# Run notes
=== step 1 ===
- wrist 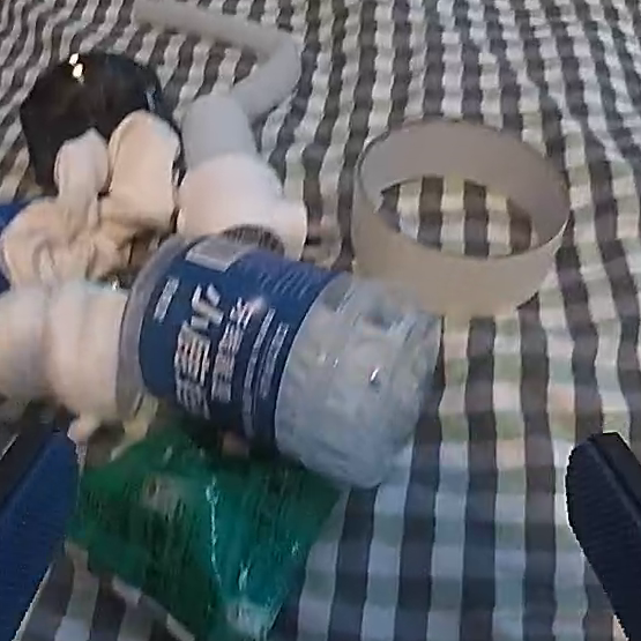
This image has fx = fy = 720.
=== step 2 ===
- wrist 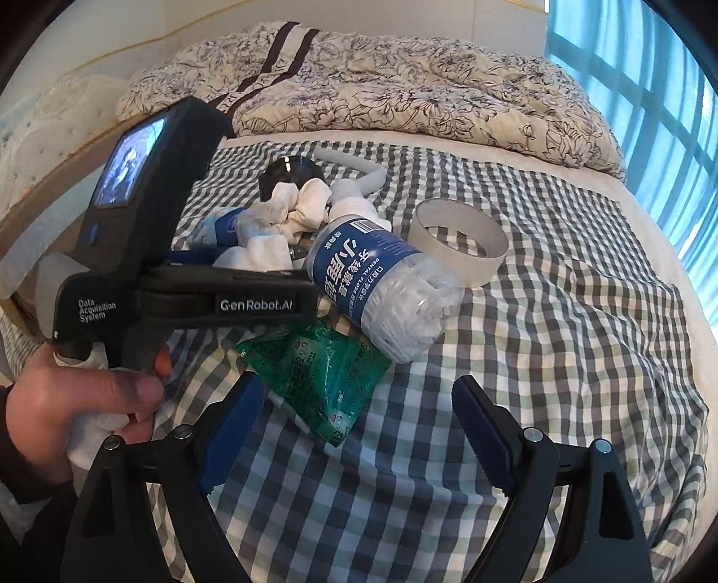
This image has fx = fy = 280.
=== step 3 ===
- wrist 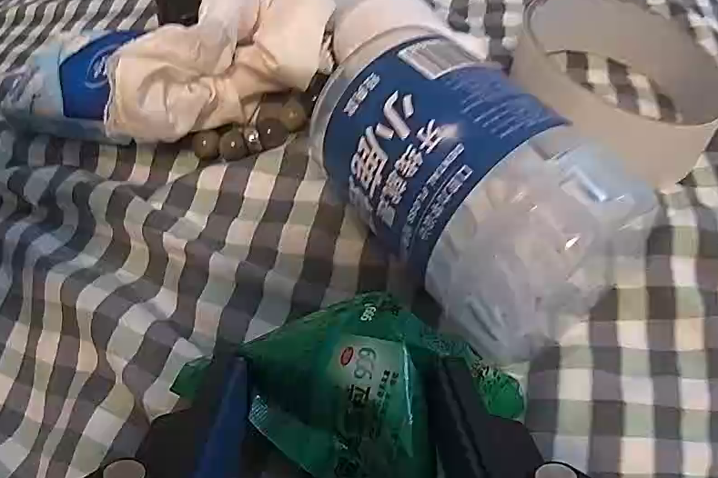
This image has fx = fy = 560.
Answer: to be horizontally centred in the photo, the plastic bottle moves left.
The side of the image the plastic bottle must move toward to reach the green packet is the left.
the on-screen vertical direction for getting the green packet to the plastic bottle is up
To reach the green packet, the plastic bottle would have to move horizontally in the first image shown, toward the left.
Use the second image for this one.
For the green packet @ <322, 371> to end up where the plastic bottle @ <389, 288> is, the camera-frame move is 34 mm right, 42 mm up and 4 mm forward.
